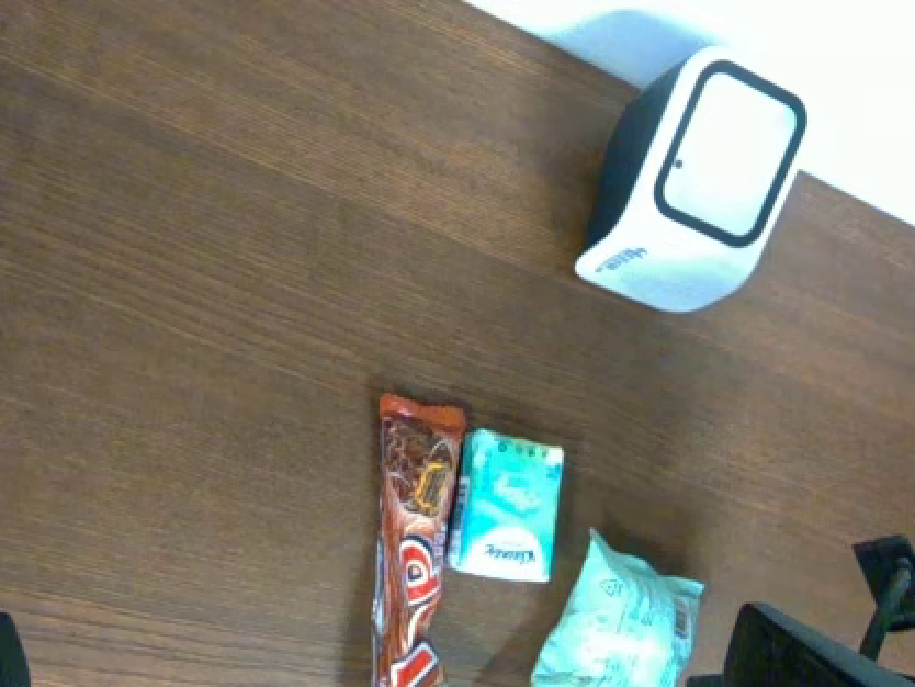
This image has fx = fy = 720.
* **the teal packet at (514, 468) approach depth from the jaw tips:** 25 cm
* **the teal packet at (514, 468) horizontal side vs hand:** right
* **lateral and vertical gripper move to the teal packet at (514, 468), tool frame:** right 7 cm, down 13 cm
